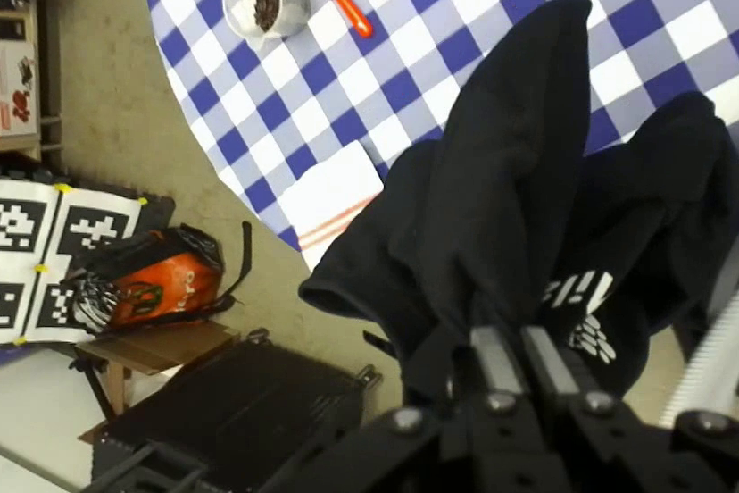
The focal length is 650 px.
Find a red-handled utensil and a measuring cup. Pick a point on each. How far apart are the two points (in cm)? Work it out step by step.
Red-handled utensil: at (361, 24), depth ≈ 79.1 cm
Measuring cup: at (250, 30), depth ≈ 81.3 cm
Offset in the image plane ≈ 13.9 cm
Depth offset = 81.3 − 79.1 = 2.2 cm
Straight-line distance = √(offset in the image plane² + depth offset²) = √(13.9² + 2.2²) = 14.1 cm
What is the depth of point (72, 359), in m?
2.12
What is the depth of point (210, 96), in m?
0.92
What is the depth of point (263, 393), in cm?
163.8
